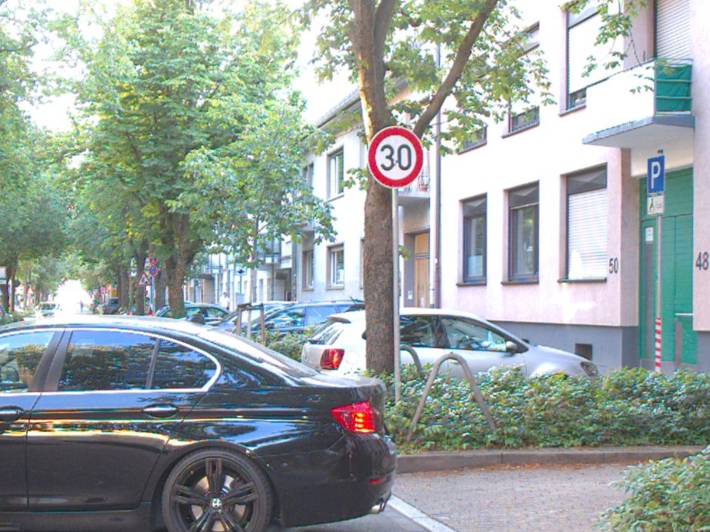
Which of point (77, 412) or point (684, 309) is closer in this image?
point (77, 412)

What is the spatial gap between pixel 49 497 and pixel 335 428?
182cm

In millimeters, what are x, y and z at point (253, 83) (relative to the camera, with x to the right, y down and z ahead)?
(-3214, -5495, 39539)

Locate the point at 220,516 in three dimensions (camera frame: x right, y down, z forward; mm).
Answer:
(-816, 1452, 7544)

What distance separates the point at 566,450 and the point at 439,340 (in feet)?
12.1

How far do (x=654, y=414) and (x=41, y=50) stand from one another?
21.4 m

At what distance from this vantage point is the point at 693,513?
19.1 ft

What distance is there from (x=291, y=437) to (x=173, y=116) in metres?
28.4

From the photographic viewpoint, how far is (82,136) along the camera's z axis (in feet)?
151

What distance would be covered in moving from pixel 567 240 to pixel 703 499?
61.4 ft

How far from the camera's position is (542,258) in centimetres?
2513

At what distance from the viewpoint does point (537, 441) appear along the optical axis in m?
12.6

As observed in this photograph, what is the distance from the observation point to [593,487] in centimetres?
1070

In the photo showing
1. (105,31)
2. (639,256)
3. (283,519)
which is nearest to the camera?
(283,519)

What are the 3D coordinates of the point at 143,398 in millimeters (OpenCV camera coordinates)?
(-1292, 774, 7581)

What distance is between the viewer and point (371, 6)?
40.8 feet

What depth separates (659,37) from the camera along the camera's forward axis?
854 inches

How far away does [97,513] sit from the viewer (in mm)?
7644

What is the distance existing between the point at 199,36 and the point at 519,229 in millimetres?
13075

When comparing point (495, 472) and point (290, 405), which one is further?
point (495, 472)

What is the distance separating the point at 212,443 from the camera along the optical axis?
752 cm

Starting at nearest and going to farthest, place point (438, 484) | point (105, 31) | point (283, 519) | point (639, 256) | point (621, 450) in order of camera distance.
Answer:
point (283, 519) < point (438, 484) < point (621, 450) < point (639, 256) < point (105, 31)

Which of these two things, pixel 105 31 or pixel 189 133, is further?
pixel 189 133
